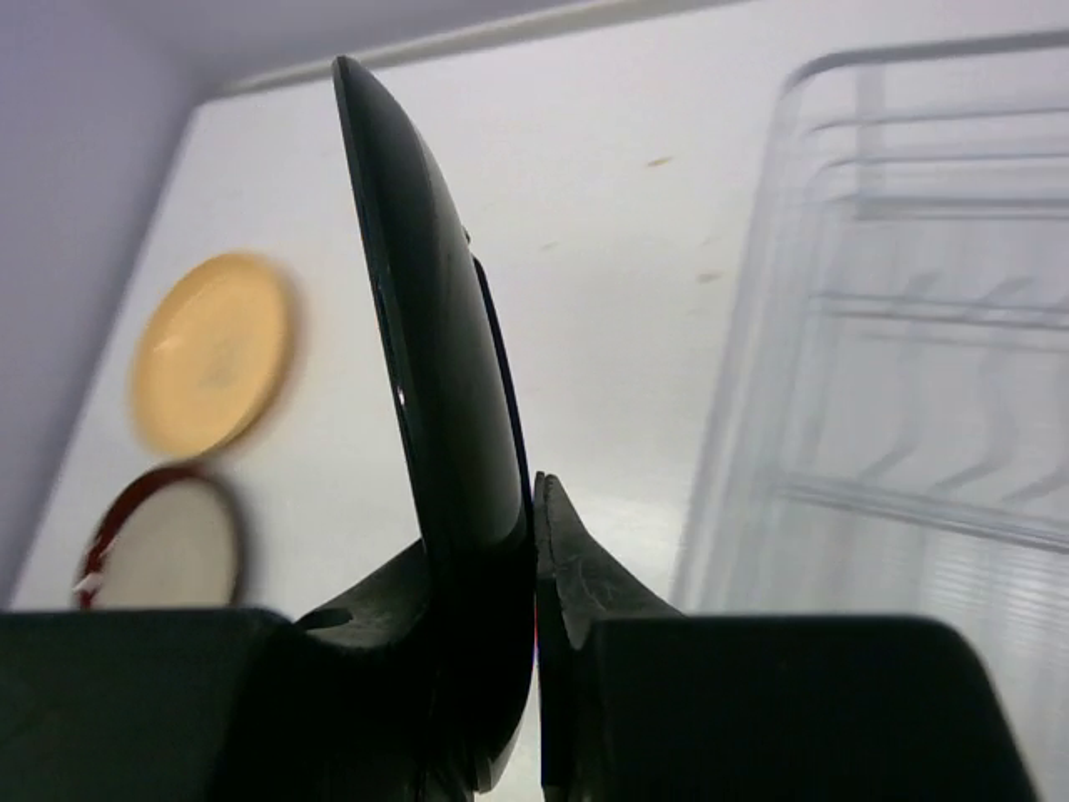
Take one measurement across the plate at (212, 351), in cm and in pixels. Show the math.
Physical size ~ 20.2 cm
Opposite edges: (164, 451), (262, 257)
Apparent size = sqrt((262 - 164)**2 + (451 - 257)**2) = 217 px
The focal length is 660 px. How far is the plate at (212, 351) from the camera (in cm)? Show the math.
Distance from the camera = focal length * physical size / apparent size = 660 * 20.2 / 217 = 61.4 cm
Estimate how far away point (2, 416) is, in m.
0.66
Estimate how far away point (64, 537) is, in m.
0.65
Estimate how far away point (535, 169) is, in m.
0.53
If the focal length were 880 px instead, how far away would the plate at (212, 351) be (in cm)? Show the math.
Distance from the camera = focal length * physical size / apparent size = 880 * 20.2 / 217 = 81.9 cm
